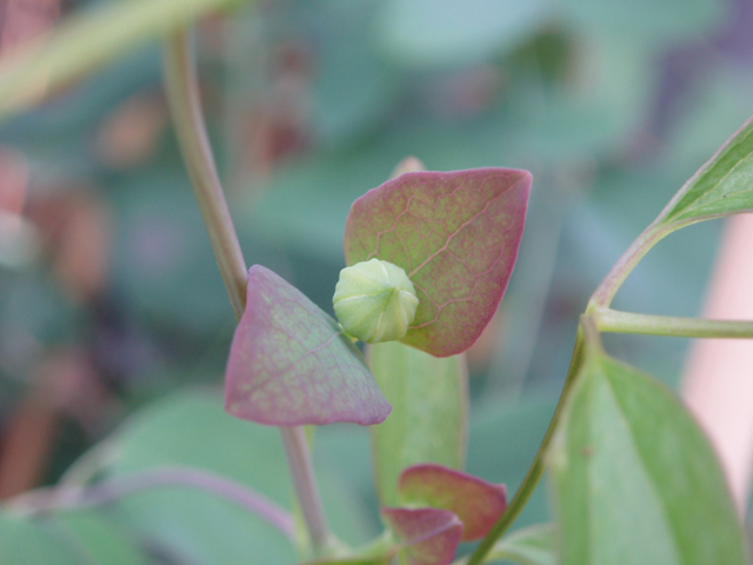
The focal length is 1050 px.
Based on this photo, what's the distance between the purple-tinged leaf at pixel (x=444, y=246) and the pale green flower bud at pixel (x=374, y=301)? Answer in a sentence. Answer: My estimate is 11 mm.
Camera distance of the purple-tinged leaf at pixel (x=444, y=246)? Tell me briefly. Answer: Somewhere near 128 mm.
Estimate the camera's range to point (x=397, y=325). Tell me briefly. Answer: Somewhere near 129 mm.
